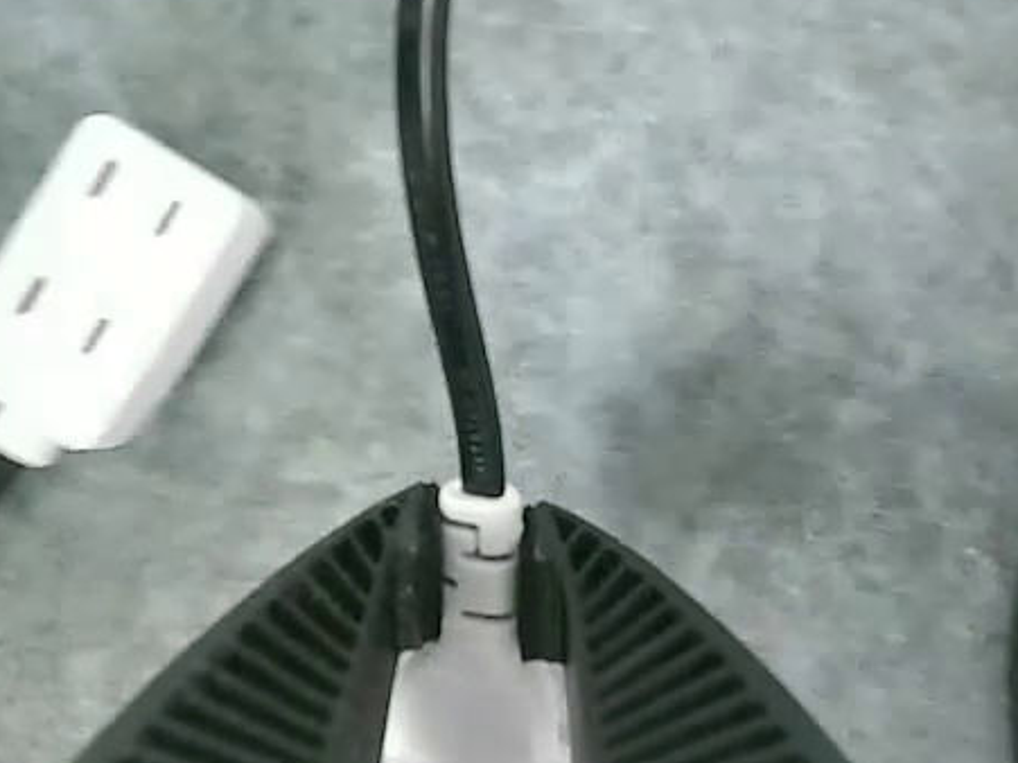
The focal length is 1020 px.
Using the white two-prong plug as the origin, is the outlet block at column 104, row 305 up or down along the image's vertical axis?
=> Up.
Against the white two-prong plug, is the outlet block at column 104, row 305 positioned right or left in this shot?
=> Left.
